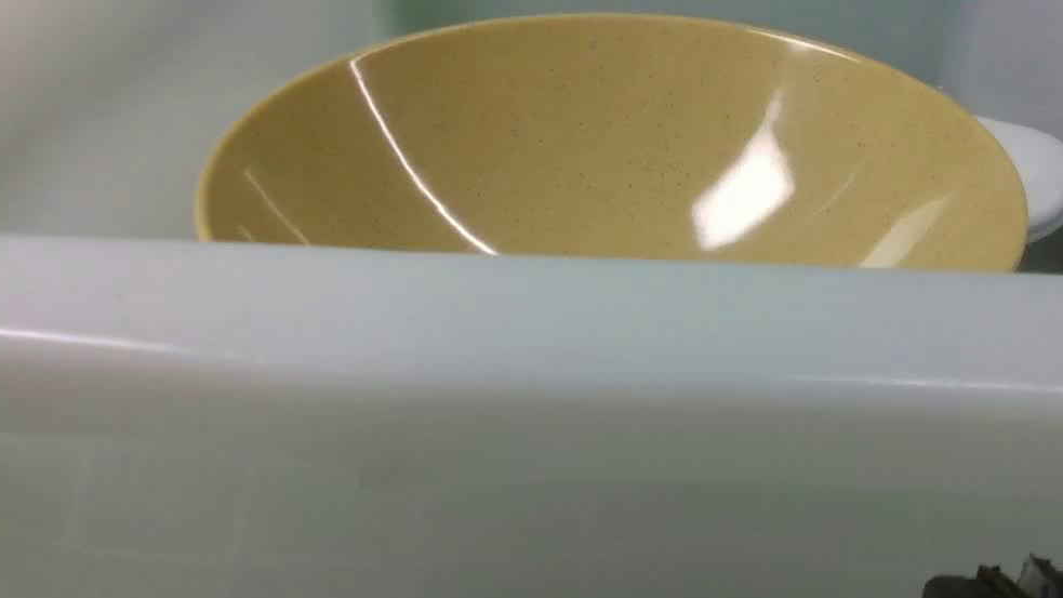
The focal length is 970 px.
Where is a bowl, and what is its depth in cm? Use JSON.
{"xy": [638, 136], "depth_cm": 35.4}
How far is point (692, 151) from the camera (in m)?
0.353
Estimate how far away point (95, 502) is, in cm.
16.3
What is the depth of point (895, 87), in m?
0.326
